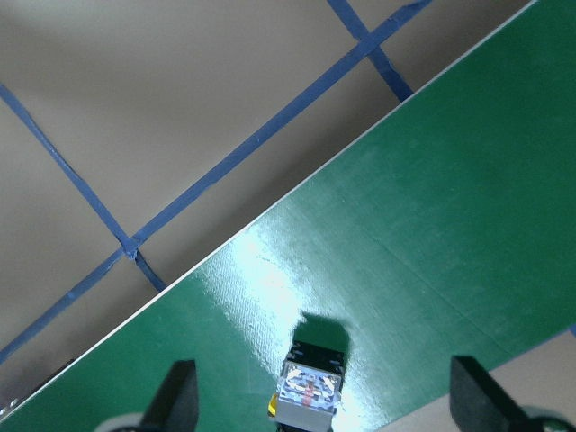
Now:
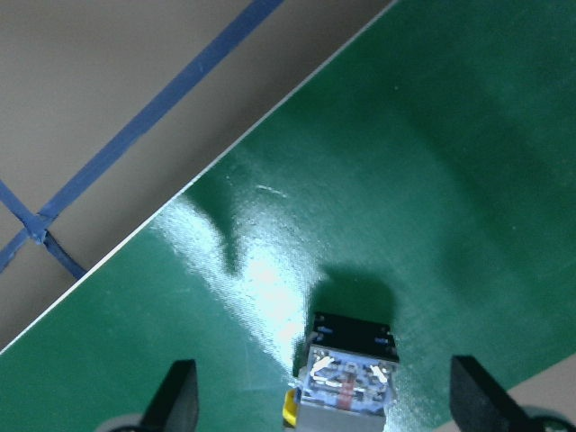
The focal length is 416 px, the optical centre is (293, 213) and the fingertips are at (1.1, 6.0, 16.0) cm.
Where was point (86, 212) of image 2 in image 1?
[168, 238]
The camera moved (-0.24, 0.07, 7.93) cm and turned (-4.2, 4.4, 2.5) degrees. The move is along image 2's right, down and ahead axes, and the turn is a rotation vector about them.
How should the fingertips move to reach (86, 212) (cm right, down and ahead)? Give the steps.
Match in image 1: (168, 238)
Lens distortion: small
Corrected for the turn = (168, 238) rotated by (4.2, -4.4, -2.5) degrees = (133, 214)
Shift in x = 133 − 86 = 47 px
Pixels from centre = 133 − 293 = -160 px
Depth = (focal length × move right − pixels from centre × move ahead) ÷ shift = (416 × (-0.24) − (-160) × 7.93) ÷ 47 = (-99.84 − (-1268.8)) ÷ 47 = 1168.96 ÷ 47 = 24.9 cm
Right of the camera = (x − centre x) × depth ÷ focal length = (86 − 293) × 24.9 ÷ 416 = -12.4 cm
Down from the camera = (y − centre y) × depth ÷ focal length = (212 − 213) × 24.9 ÷ 416 = -0.1 cm
Offset = (right, down, depth) − fingertips = (-12.4, -0.1, 24.9) − (1.1, 6.0, 16.0) = (-13.5, -6.1, 8.9) cm
If I closed now, would that point be between the fingertips? no
